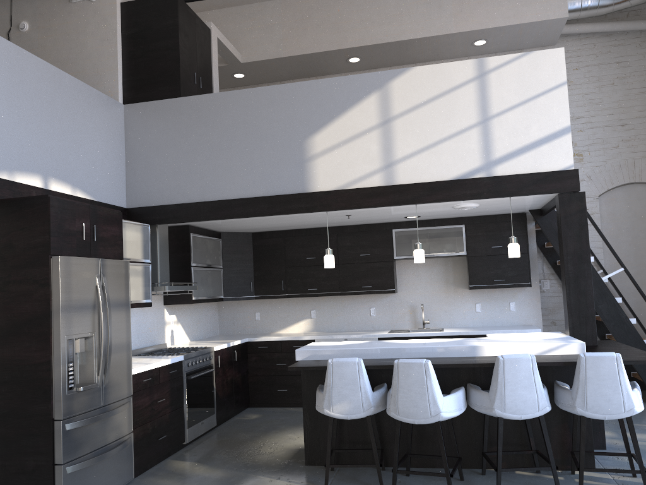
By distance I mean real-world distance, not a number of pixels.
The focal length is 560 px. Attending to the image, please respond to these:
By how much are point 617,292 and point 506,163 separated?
3310 millimetres

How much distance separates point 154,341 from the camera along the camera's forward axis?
6.22 metres

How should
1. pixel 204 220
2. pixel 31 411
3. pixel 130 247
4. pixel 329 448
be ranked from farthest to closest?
pixel 204 220 → pixel 130 247 → pixel 329 448 → pixel 31 411

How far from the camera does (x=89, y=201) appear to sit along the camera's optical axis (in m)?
5.17

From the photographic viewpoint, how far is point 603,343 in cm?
485

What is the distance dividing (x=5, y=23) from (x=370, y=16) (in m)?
4.34

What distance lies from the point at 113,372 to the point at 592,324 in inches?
155

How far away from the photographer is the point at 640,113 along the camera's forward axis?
7.31 meters

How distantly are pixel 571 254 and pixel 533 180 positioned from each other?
72 centimetres

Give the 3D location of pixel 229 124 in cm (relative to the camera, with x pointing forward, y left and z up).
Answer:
(562, 94, 127)

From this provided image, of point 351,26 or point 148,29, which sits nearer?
point 148,29

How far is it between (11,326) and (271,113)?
119 inches

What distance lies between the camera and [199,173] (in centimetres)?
566

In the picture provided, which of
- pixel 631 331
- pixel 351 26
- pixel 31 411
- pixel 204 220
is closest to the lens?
pixel 31 411

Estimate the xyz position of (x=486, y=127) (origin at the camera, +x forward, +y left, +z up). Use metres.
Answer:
(5.07, -1.48, 1.12)

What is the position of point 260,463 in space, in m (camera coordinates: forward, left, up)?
(4.80, 0.54, -1.82)

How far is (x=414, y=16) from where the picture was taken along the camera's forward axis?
23.6 feet

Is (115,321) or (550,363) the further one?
(115,321)

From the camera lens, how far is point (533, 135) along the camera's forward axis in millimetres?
4983

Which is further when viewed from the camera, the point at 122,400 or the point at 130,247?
the point at 130,247

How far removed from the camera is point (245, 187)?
5541mm

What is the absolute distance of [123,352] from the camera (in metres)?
4.42

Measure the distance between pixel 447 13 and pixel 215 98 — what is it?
337cm
